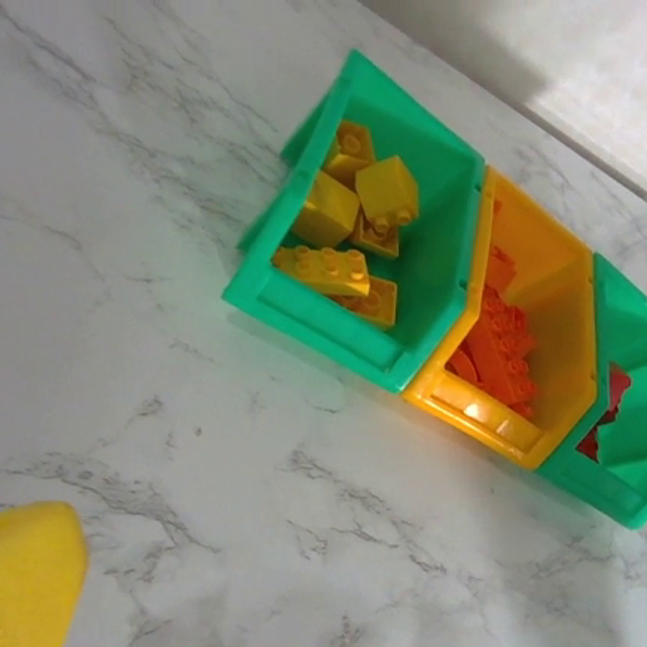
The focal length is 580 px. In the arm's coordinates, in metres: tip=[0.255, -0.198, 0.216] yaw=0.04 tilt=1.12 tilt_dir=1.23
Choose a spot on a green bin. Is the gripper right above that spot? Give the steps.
Green bin: pixel (429, 271)
Spot straight below the gripper: (77, 598)
Error right in the image ~ 0.153 m
Error up in the image ~ 0.200 m
Image right, in the arm's axes = (cos(yaw), sin(yaw)) = (cos(0.04), sin(0.04)) = (0.999, 0.040)
Image up, in the arm's axes = (-sin(yaw), cos(yaw)) = (-0.040, 0.999)
Move = error right * image right + error up * image up = 0.153 * (0.999, 0.040) + 0.200 * (-0.040, 0.999) = (0.145, 0.206) m
Target = tip + move = (0.255, -0.198) + (0.145, 0.206) = (0.400, 0.008) m
Length of the move = sqrt(0.145**2 + 0.206**2) = 0.252 m
Lined up (within 0.02 m)? 0.252 >= 0.02, so no
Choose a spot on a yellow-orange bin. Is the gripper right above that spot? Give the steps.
Yellow-orange bin: pixel (552, 289)
Spot straight below the gripper: (77, 598)
Error right in the image ~ 0.293 m
Error up in the image ~ 0.245 m
Image right, in the arm's axes = (cos(yaw), sin(yaw)) = (cos(0.04), sin(0.04)) = (0.999, 0.040)
Image up, in the arm's axes = (-sin(yaw), cos(yaw)) = (-0.040, 0.999)
Move = error right * image right + error up * image up = 0.293 * (0.999, 0.040) + 0.245 * (-0.040, 0.999) = (0.283, 0.256) m
Target = tip + move = (0.255, -0.198) + (0.283, 0.256) = (0.538, 0.058) m
Length of the move = sqrt(0.283**2 + 0.256**2) = 0.382 m
Lined up (within 0.02 m)? 0.382 >= 0.02, so no
